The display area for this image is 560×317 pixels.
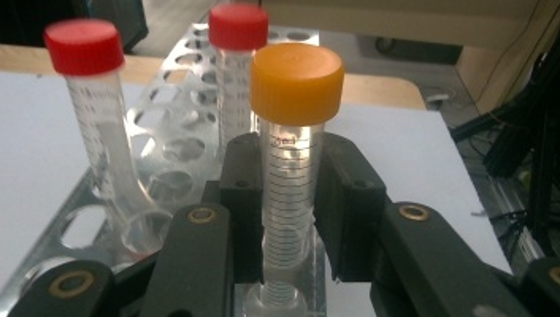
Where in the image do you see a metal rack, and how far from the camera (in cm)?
[180,146], 16.0 cm

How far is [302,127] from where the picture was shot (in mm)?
71

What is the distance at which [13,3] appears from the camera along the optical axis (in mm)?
1128

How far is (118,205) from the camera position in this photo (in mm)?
131

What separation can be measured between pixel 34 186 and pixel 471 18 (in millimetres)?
1492

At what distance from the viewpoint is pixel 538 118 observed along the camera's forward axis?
1112 millimetres

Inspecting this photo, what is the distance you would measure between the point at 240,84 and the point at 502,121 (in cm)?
130.7

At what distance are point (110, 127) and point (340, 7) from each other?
4.585 feet

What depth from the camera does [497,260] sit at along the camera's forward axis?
21.2cm

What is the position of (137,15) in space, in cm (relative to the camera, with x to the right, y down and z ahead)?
(-75.5, -75.9, 179.7)

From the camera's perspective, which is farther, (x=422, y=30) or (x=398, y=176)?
(x=422, y=30)

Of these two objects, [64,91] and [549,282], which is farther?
[64,91]

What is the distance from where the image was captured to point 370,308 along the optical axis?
183 mm

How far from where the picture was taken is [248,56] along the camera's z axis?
0.399ft

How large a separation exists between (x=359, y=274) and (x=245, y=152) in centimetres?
4.2

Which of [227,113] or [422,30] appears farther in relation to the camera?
[422,30]

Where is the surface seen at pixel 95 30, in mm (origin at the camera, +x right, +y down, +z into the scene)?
(-57, -39, 104)

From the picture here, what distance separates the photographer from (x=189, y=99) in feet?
0.625
